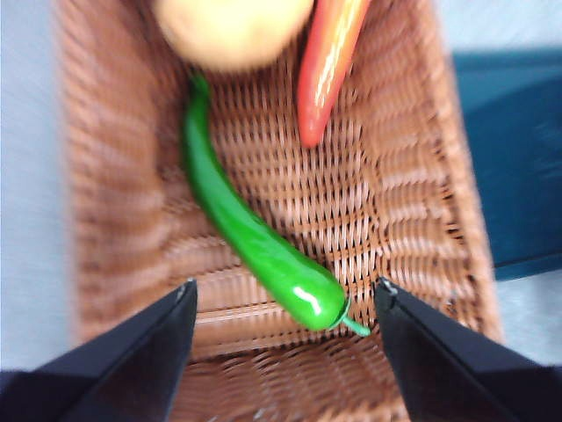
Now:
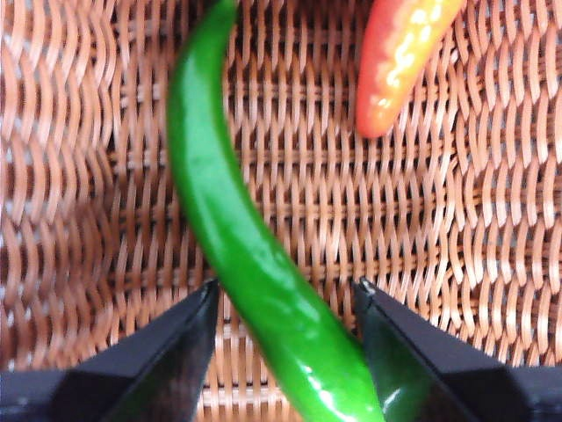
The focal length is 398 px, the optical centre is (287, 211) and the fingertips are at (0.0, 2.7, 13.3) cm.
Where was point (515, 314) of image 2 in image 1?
[408, 239]
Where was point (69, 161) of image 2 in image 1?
[136, 179]
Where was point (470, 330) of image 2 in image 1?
[387, 255]
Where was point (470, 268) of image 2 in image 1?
[381, 218]
